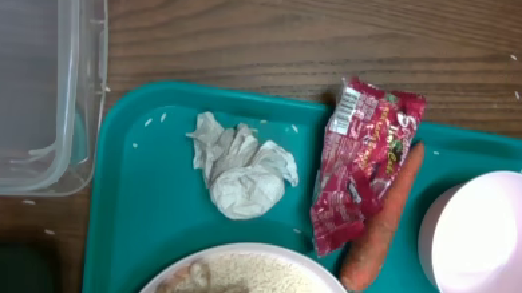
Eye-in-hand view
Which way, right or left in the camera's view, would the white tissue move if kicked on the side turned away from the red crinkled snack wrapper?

Right.

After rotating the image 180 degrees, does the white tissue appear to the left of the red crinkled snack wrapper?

No.

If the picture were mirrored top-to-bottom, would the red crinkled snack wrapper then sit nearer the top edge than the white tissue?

No.

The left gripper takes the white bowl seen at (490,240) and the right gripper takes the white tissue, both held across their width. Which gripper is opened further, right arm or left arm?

Left arm.

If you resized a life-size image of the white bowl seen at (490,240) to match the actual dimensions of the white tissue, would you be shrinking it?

Yes.

